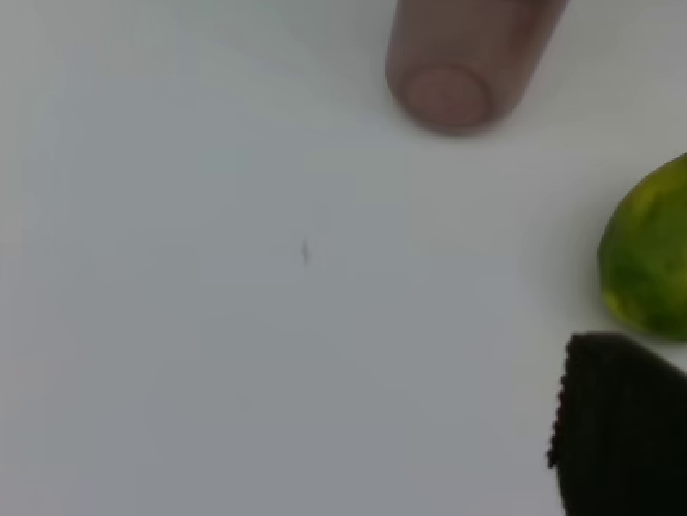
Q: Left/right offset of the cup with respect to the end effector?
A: Right: 0.101 m
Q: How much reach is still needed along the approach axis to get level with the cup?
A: 0.256 m
